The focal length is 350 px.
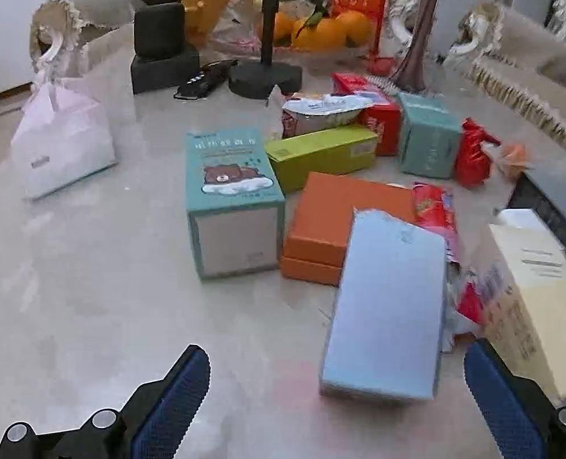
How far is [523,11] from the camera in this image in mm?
2086

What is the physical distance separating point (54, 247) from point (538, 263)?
0.943 feet

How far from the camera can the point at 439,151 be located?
0.260 metres

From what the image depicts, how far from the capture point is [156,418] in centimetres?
7.3

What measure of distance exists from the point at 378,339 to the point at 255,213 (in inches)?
3.25

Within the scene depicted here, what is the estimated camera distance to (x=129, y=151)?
0.300m

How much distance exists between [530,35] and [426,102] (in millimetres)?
1293

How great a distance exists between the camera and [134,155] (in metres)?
0.294

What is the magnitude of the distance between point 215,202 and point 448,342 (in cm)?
13.0

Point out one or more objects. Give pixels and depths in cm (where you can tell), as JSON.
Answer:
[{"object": "orange box", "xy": [342, 225]}, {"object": "pale blue box", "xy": [387, 309], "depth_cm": 11.3}]

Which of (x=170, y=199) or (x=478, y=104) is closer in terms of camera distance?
(x=170, y=199)

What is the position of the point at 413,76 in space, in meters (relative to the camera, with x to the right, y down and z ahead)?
(0.180, -0.226, 0.443)

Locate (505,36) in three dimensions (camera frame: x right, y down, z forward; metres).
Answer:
(0.818, -0.787, 0.993)

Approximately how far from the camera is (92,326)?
158mm

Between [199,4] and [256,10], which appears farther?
[256,10]

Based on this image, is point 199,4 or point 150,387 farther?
point 199,4

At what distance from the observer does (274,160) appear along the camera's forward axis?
8.95 inches

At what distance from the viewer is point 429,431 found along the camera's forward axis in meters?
0.120
